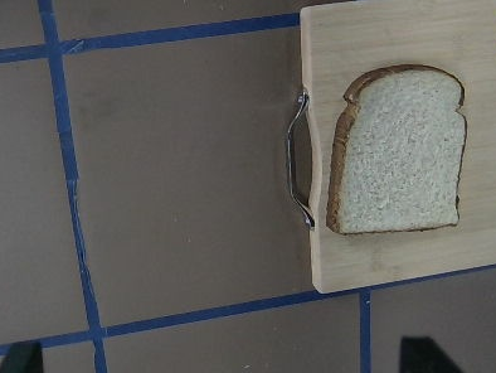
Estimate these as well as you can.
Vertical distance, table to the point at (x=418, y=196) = 2.7cm.
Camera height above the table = 43.9cm.
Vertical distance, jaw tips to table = 30.2cm.
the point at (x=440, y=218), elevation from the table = 2.8cm.
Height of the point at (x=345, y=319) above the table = 0.0cm.
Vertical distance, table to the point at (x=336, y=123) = 1.5cm.
